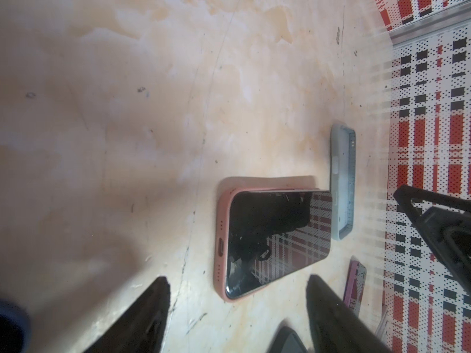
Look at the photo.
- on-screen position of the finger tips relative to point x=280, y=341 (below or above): above
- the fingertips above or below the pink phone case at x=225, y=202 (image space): below
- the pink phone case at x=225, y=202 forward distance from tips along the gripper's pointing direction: 5.1 cm
